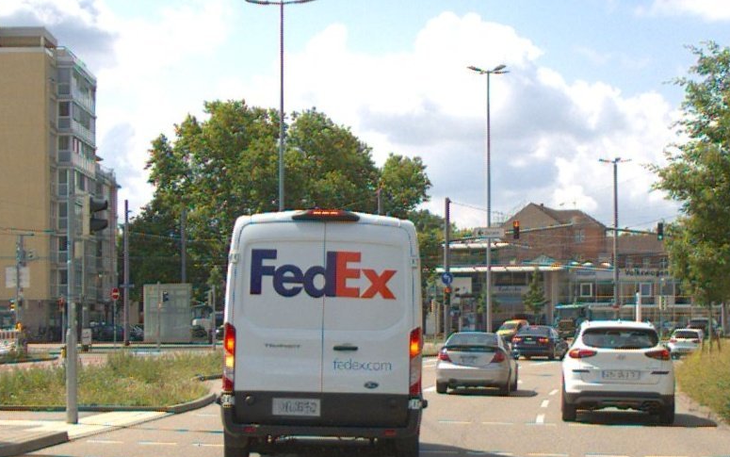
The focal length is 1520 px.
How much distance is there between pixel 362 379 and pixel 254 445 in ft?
5.28

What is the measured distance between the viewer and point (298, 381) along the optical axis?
1423cm

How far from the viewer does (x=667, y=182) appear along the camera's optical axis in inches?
1167

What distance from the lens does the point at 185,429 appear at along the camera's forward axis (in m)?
21.8

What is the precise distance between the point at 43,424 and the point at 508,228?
53297 mm

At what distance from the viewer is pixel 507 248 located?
7380 centimetres

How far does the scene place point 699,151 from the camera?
98.1ft

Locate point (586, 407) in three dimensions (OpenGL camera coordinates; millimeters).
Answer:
(3670, -2825, -25032)

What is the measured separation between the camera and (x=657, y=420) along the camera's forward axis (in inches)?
1013

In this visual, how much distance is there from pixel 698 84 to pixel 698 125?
2.62 feet

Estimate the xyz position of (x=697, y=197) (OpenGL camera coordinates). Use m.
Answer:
(6.43, 0.56, -29.41)

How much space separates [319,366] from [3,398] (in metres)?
13.0

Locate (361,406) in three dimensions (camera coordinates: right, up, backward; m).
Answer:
(-0.04, -1.59, -14.22)

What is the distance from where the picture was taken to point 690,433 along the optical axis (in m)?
22.2

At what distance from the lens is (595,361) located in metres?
24.4

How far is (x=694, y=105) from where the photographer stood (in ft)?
101
